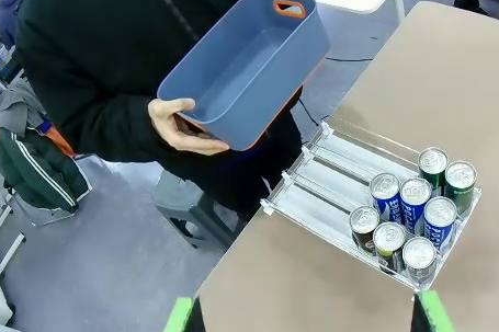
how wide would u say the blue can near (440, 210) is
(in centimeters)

About 4.5 centimeters.

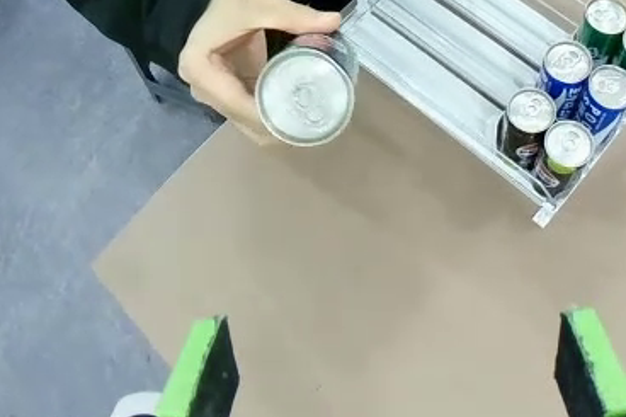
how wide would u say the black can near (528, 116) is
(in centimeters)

About 4.4 centimeters.

